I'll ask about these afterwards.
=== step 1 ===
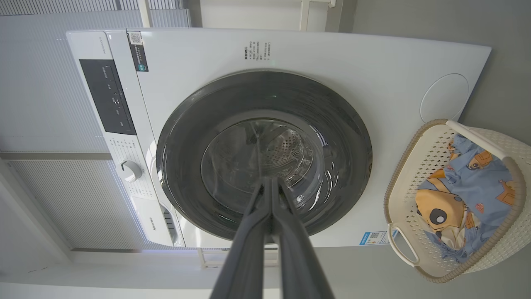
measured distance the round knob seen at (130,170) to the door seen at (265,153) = 12 inches
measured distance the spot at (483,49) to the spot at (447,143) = 7 inches
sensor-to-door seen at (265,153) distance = 20 inches
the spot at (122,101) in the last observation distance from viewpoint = 16 inches
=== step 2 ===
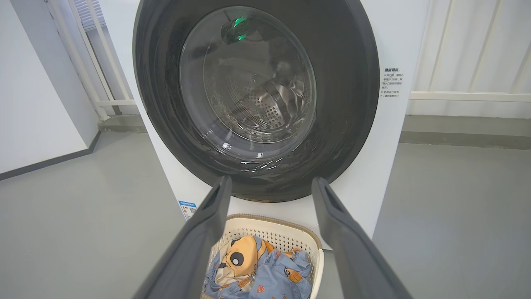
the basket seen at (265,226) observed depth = 22 inches
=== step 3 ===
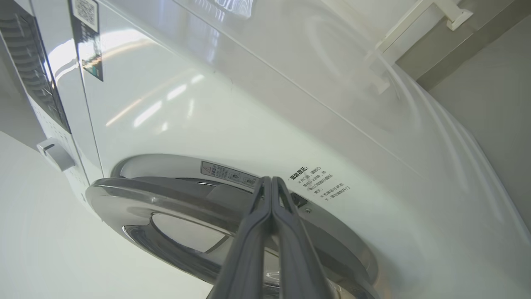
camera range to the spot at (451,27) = 27 inches
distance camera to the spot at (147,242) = 17 inches
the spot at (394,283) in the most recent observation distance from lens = 10 inches
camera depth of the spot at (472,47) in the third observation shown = 25 inches
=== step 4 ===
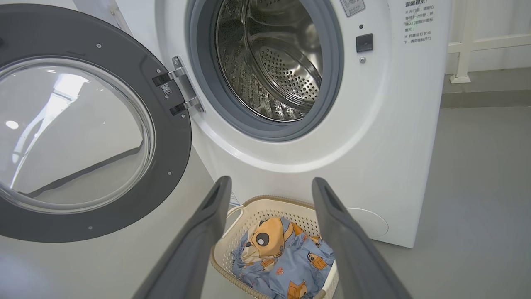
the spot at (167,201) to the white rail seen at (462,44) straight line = 55 inches
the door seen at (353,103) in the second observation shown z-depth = 13 inches
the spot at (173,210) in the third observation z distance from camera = 7 inches
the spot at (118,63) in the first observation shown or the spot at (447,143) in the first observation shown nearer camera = the spot at (118,63) in the first observation shown
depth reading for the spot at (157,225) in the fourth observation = 31 inches
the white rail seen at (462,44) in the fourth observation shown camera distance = 31 inches
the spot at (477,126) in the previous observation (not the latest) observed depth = 21 inches
